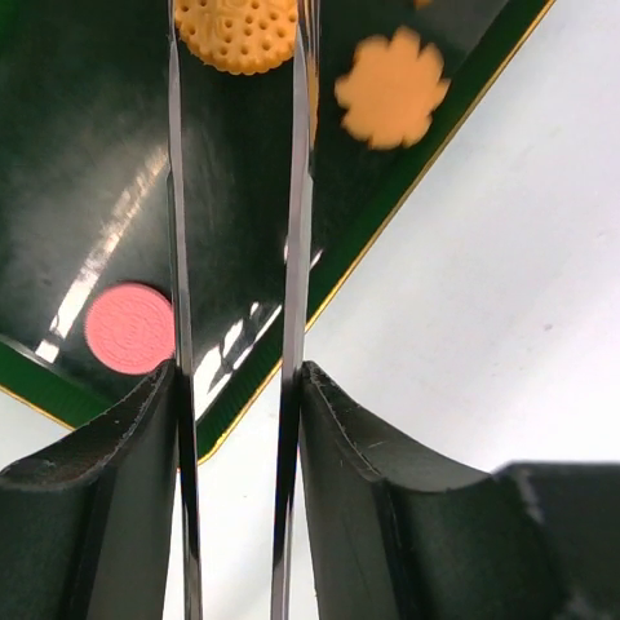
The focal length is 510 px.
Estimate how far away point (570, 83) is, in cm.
21.8
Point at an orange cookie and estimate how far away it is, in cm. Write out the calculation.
Location: (244, 38)
Edge pixels: (181, 37), (293, 37)
Size in pixels = 293 - 181 = 112 px
True size ≈ 4.5 cm
Depth = focal length · true size / size in pixels = 510 · 4.5 / 112 = 20.5 cm
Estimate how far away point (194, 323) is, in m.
0.246
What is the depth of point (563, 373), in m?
0.258
